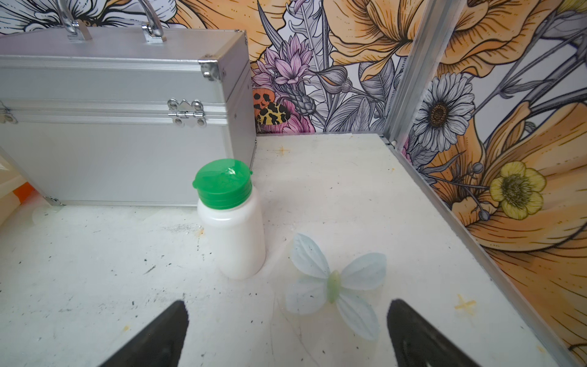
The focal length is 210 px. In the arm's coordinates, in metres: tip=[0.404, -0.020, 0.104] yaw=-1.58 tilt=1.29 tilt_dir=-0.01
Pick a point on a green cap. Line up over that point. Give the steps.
Green cap: pixel (223, 184)
Going straight down, the gripper lands at: (284, 362)
Offset right in the image ≈ -0.045 m
Offset up in the image ≈ 0.078 m
Image right, in the arm's axes = (cos(yaw), sin(yaw)) = (cos(-1.58), sin(-1.58)) = (-0.009, -1.000)
Image up, in the arm's axes = (-sin(yaw), cos(yaw)) = (1.000, -0.009)
Move = offset right * image right + offset up * image up = -0.045 * (-0.009, -1.000) + 0.078 * (1.000, -0.009) = (0.078, 0.044) m
New position = tip + move = (0.404, -0.020) + (0.078, 0.044) = (0.482, 0.024) m
Length of the move = sqrt(0.078^2 + 0.044^2) = 0.090 m
Lined up to begin with (within 0.02 m)? 0.090 >= 0.02, so no
